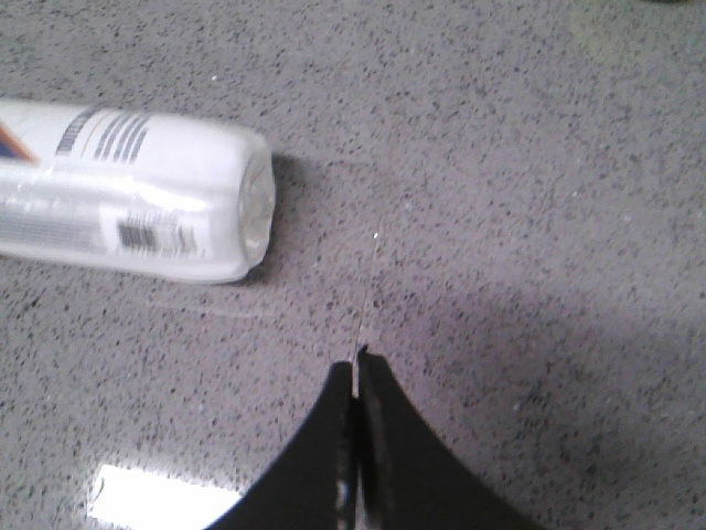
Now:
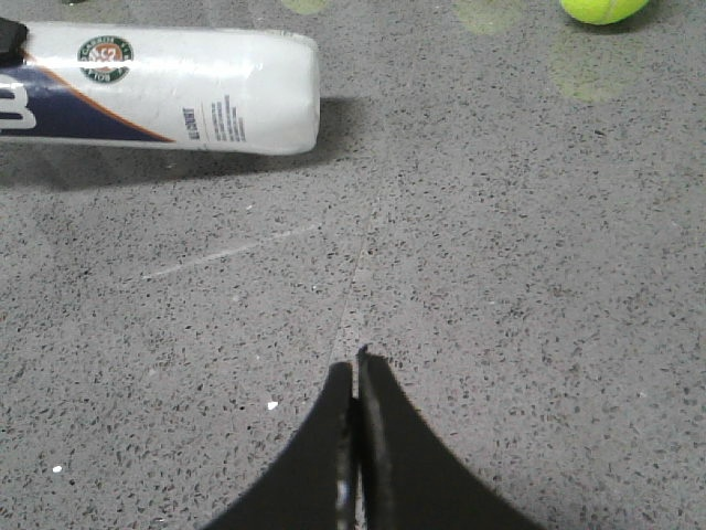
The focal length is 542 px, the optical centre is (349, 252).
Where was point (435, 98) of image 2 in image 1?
[447, 78]
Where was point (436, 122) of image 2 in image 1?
[449, 116]
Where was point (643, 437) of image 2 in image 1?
out of view
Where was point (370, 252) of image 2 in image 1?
[376, 304]
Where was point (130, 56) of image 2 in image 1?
moved
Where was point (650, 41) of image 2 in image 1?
[702, 20]
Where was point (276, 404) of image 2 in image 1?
hidden
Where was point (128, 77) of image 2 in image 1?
moved
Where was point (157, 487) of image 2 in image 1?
out of view
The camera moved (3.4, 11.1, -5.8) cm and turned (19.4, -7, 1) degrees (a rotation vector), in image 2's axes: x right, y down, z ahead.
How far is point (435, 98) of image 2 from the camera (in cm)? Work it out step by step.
In image 1: (447, 78)
Lens distortion: small
Without the rotation = (447, 78) rotated by (-19.4, 7, -1) degrees = (510, 263)
Disparity in y = 263 - 98 = 165 px
Pixels from centre = 263 - 252 = 11 px
Depth = (focal length × move down - pixels from centre × move ahead) / disparity = (542 × 11.1 - 11 × (-5.8)) / 165 = (6016.2 - (-63.8)) / 165 = 6080 / 165 = 36.8 cm
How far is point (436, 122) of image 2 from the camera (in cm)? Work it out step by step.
In image 1: (449, 116)
Lens distortion: small
Without the rotation = (449, 116) rotated by (-19.4, 7, -1) degrees = (515, 299)
Disparity in y = 299 - 122 = 177 px
Pixels from centre = 299 - 252 = 47 px
Depth = (focal length × move down - pixels from centre × move ahead) / disparity = (542 × 11.1 - 47 × (-5.8)) / 177 = (6016.2 - (-272.6)) / 177 = 6288.8 / 177 = 35.5 cm
